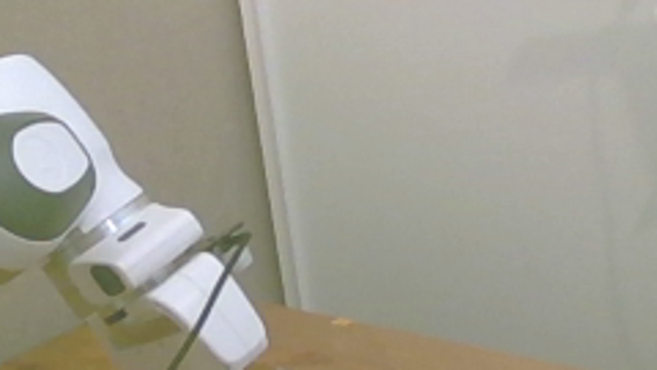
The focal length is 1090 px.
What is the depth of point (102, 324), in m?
0.800
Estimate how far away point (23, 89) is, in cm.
70.5
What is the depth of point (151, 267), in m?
0.673
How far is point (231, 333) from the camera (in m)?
0.673
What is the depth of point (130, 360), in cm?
80.2
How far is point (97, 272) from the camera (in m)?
0.697
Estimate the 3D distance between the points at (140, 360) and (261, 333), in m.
0.142
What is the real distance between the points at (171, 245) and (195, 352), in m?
0.072
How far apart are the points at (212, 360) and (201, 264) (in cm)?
6.1
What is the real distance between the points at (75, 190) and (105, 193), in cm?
6.6
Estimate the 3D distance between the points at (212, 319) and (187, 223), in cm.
6.5
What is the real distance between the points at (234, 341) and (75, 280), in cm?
12.1
